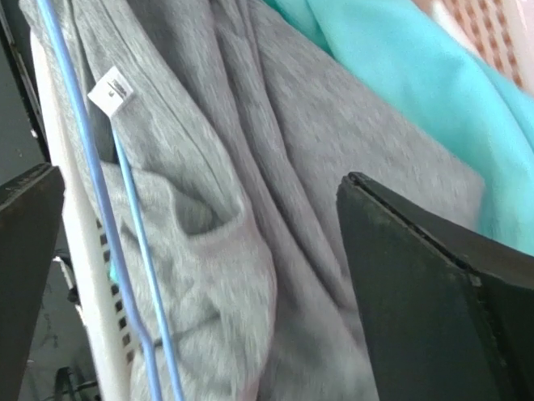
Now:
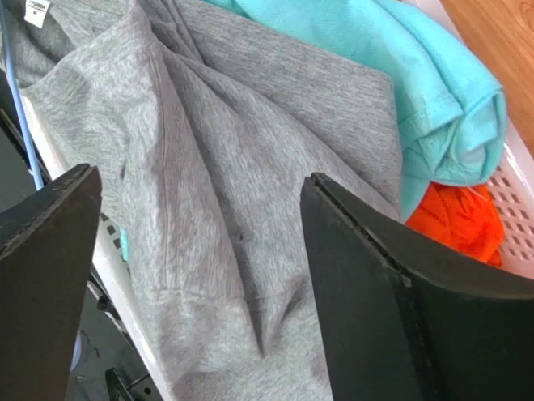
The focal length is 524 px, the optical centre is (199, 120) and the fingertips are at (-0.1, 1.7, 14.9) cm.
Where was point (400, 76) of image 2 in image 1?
[493, 181]
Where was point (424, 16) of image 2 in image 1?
out of view
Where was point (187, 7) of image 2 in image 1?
[263, 22]
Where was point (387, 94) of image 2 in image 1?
[473, 199]
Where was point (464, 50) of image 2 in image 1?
out of view
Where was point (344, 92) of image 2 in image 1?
[422, 180]
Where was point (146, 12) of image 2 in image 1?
[214, 18]
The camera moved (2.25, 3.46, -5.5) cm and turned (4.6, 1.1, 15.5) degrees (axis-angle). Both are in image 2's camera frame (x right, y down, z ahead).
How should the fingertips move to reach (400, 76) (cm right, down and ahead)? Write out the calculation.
Match in image 1: (493, 181)
Lens distortion: small
With the camera's turn undone = (493, 181) rotated by (-4.6, -1.1, -15.5) degrees = (493, 143)
Disparity in x = 493 - 400 = 93 px
Pixels from centre = 493 - 199 = 294 px
Depth = (focal length * move right - pixels from centre * move ahead) / disparity = (524 * 2.25 - 294 * (-5.5)) / 93 = (1179 - (-1617)) / 93 = 2796 / 93 = 30.1 cm
Right of the camera = (x - centre x) * depth / focal length = (400 - 199) * 30.1 / 524 = 11.5 cm
Down from the camera = (y - centre y) * depth / focal length = (76 - 120) * 30.1 / 524 = -2.5 cm
From the fingertips = (right, down, depth) - fingertips = (11.5, -2.5, 30.1) - (-0.1, 1.7, 14.9) = (11.6, -4.2, 15.2) cm
Between the fingers? no
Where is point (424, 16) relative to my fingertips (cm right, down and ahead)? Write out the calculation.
Match in image 1: out of view, so can't triangulate
Estimated depth ≈ 28.9 cm
Right of the camera = (x - centre x) * depth / focal length = (424 - 199) * 28.9 / 524 = 12.4 cm
Down from the camera = (y - centre y) * depth / focal length = (16 - 120) * 28.9 / 524 = -5.7 cm
From the fingertips = (right, down, depth) - fingertips = (12.4, -5.7, 28.9) - (-0.1, 1.7, 14.9) = (12.5, -7.4, 14.0) cm
Between the fingers? no
